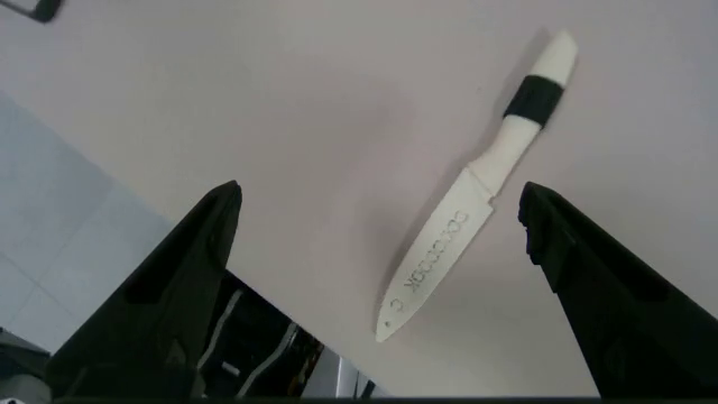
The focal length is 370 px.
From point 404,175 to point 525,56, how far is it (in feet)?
0.325

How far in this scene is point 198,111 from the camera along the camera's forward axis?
240 millimetres

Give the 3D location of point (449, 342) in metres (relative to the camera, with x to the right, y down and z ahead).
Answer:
(0.055, 0.085, 0.219)

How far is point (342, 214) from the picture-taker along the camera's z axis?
0.743ft

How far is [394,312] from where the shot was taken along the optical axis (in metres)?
0.215

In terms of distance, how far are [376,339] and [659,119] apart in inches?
8.17

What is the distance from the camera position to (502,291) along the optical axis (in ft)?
0.706

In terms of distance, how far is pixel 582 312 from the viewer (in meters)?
0.089

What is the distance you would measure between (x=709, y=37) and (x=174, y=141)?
32.5 cm

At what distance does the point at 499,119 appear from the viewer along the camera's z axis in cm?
21.4

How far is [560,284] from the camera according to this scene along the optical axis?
10.0cm

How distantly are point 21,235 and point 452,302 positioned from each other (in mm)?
1510

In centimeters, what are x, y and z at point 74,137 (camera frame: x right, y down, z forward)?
(-19.9, -4.5, 25.6)

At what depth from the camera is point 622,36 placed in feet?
0.686

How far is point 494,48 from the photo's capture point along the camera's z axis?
0.216 meters

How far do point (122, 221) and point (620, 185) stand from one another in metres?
1.300

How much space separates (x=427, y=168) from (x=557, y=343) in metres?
0.127

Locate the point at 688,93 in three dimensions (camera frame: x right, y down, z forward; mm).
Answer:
(187, -61, 205)
